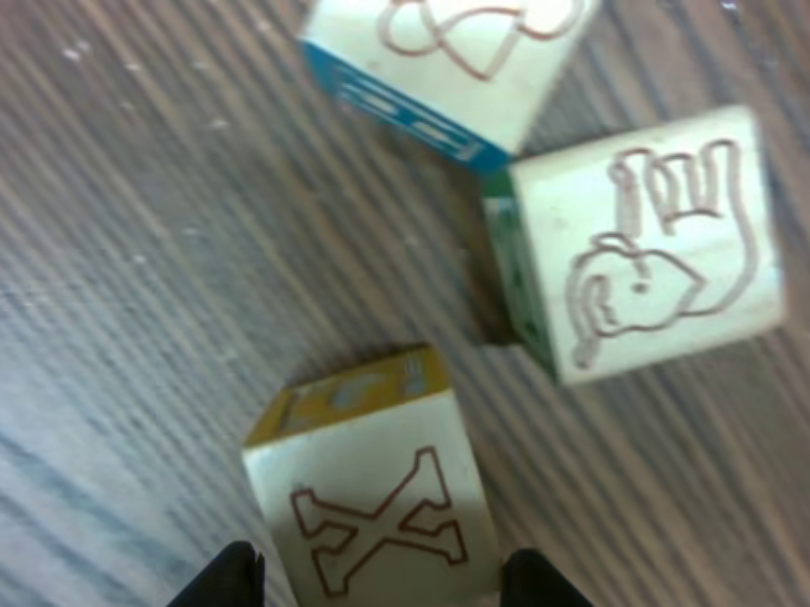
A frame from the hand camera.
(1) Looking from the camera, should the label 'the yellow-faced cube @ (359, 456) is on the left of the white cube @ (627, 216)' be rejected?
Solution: no
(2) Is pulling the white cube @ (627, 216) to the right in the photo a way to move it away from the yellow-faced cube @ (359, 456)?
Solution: yes
